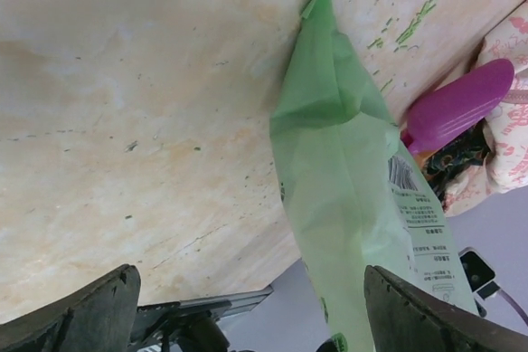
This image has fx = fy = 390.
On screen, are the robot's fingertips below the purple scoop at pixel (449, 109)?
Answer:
Yes.
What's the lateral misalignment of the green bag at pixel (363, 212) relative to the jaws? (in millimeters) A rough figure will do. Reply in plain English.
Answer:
It comes to 59 millimeters right.
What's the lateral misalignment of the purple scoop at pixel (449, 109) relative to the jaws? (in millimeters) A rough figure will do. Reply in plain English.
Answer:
It comes to 217 millimeters right.
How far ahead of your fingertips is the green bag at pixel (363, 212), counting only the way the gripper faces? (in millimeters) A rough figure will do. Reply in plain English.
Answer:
About 52 millimeters, forward only.
